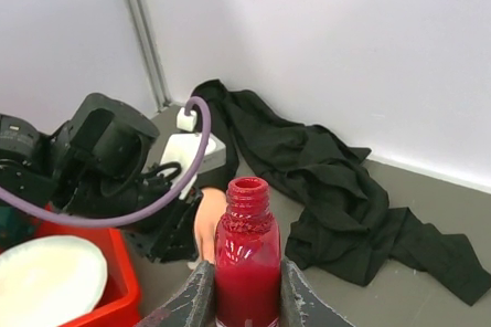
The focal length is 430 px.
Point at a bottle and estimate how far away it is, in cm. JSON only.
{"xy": [247, 240], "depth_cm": 12.1}
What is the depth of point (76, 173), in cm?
39.4
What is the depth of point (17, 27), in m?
0.783
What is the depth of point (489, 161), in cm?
70.2
